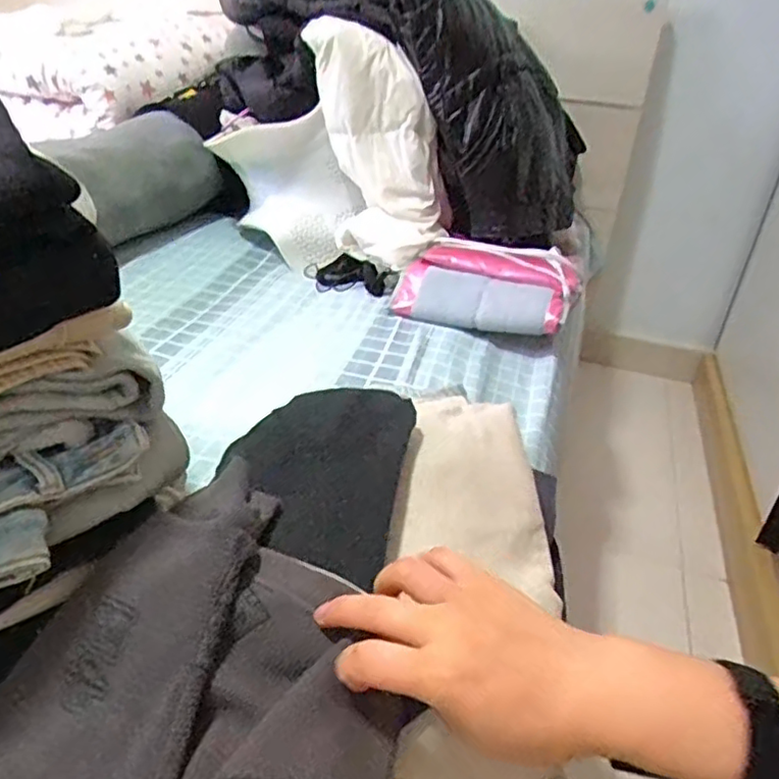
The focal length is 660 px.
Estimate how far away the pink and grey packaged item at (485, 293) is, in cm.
104.7
